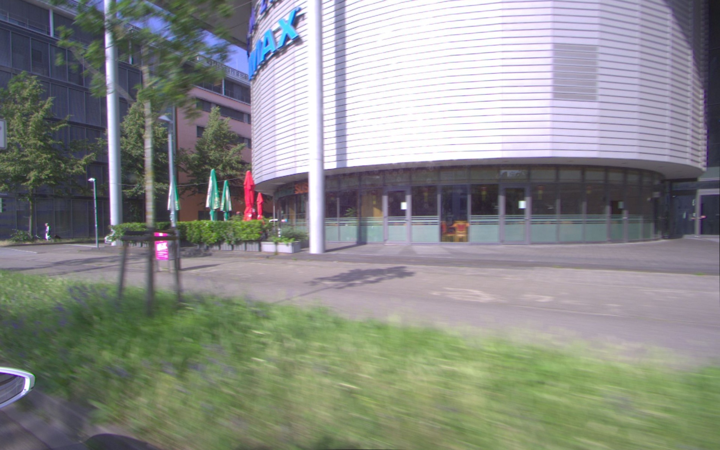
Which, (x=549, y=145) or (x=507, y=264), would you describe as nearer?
(x=507, y=264)

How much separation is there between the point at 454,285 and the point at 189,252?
46.0 feet

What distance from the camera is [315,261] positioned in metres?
13.2

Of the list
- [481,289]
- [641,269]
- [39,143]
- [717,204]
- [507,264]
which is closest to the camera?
[481,289]

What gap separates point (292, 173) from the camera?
18.0m

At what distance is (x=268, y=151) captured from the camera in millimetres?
19913

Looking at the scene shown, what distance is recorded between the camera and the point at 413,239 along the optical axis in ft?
53.7

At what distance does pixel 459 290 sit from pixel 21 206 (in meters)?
40.9

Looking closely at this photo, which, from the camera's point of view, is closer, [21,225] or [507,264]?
[507,264]

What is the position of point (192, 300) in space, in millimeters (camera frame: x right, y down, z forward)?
(-2456, 962, 5403)

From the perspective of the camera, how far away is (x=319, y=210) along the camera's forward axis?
14416mm

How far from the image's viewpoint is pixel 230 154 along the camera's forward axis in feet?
142

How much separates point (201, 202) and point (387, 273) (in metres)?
39.9

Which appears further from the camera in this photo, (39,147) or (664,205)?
(39,147)

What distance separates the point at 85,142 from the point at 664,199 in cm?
4340

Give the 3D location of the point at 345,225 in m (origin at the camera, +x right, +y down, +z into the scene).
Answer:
(-0.91, -0.39, 21.98)

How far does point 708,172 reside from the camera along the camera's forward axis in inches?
836

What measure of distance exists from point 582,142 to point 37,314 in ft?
53.0

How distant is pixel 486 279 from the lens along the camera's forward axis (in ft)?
28.0

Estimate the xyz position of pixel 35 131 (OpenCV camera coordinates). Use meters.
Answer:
(-24.89, -7.43, 28.22)

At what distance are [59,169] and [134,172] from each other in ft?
22.6

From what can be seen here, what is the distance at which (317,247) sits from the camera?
1443cm

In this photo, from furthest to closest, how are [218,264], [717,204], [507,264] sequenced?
1. [717,204]
2. [218,264]
3. [507,264]
